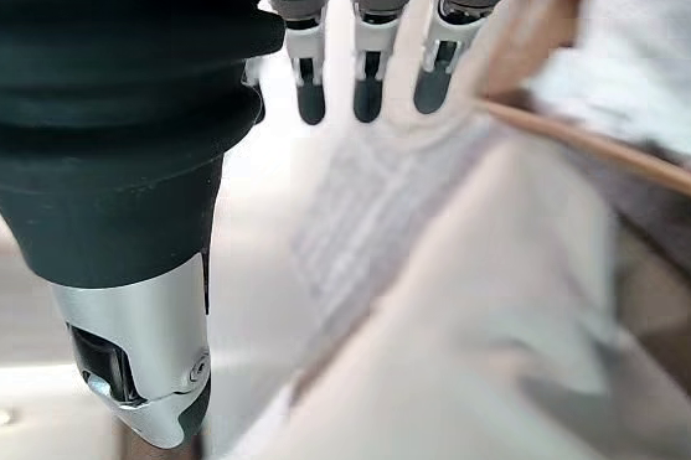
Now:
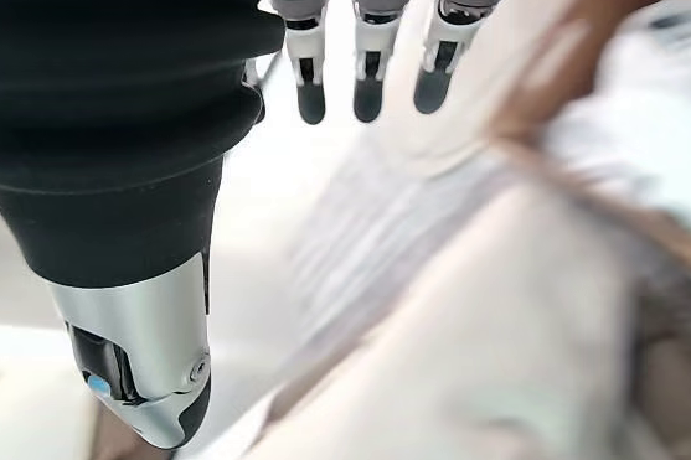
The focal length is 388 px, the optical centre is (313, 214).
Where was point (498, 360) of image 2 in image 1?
[503, 296]
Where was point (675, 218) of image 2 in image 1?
[658, 146]
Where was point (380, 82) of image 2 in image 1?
on the gripper
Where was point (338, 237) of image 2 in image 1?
[340, 221]
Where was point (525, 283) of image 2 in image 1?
[522, 225]
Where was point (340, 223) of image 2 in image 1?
[340, 207]
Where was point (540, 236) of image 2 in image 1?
[532, 181]
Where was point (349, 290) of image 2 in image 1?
[356, 271]
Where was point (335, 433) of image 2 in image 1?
[358, 386]
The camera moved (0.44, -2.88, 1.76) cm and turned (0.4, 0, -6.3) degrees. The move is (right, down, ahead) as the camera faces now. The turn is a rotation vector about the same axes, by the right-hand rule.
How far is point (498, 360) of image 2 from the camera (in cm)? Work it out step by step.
Match in image 1: (503, 296)
Lens distortion: small
Corrected for the turn = (503, 296) rotated by (-0.4, 0, 6.3) degrees = (493, 319)
Disparity in y = 319 - 360 = -41 px
Pixels from centre = 319 - 214 = 105 px
Depth = (focal length * move down - pixels from centre * move ahead) / disparity = (388 * (-2.88) - 105 * 1.76) / (-41) = (-1117.44 - 184.8) / (-41) = -1302.24 / (-41) = 31.8 cm
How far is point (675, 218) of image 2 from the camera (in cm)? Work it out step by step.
Match in image 1: (658, 146)
Lens distortion: small
Corrected for the turn = (658, 146) rotated by (-0.4, 0, 6.3) degrees = (663, 187)
Disparity in y = 187 - 218 = -31 px
Pixels from centre = 187 - 214 = -27 px
Depth = (focal length * move down - pixels from centre * move ahead) / disparity = (388 * (-2.88) - (-27) * 1.76) / (-31) = (-1117.44 - (-47.52)) / (-31) = -1069.92 / (-31) = 34.5 cm
